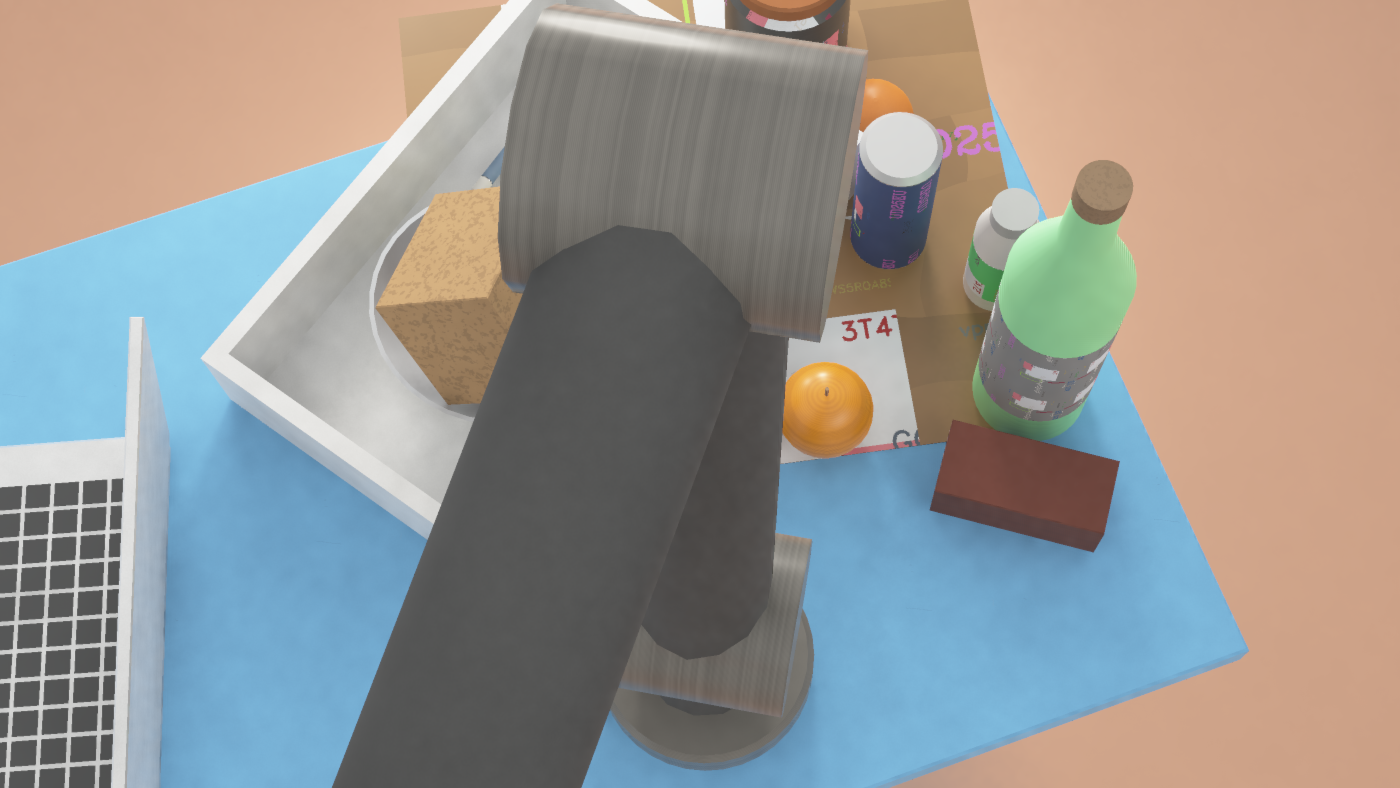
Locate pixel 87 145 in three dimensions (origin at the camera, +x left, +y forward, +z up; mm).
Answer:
(743, 2327, 301)

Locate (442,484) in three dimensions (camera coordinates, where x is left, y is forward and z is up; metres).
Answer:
(0.172, 1.278, -0.060)

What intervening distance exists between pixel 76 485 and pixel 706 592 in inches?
20.60

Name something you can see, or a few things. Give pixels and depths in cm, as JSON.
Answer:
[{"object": "can", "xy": [895, 189], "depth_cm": 121.0}, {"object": "box", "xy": [1025, 486], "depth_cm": 122.5}]

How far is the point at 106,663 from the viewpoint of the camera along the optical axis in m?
1.231

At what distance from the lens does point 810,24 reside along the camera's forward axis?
1.298 metres

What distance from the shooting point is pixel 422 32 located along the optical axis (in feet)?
4.610

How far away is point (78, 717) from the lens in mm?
1219

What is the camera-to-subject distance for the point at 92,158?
2320 mm

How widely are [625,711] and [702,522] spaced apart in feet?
1.125

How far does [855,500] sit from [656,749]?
216 mm

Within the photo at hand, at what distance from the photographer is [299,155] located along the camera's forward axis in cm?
231.4

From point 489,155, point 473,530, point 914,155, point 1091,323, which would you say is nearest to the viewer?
point 473,530

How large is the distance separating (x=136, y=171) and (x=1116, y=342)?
3.875ft

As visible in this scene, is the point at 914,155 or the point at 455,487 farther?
the point at 914,155

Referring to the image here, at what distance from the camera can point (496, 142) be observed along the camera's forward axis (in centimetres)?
136.8

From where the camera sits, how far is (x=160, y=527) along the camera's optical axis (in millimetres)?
1219
